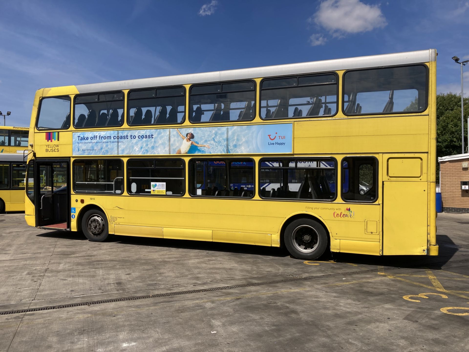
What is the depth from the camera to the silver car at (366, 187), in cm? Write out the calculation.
Edges: (362, 181), (362, 194)
Physical size parallel to the image plane ≈ 28.6 cm
Size in the image = 194 - 181 = 13 px
Focal length ≈ 360 px
Depth = focal length * physical size / size in the image = 360 * 28.6 / 13 = 792.0 cm
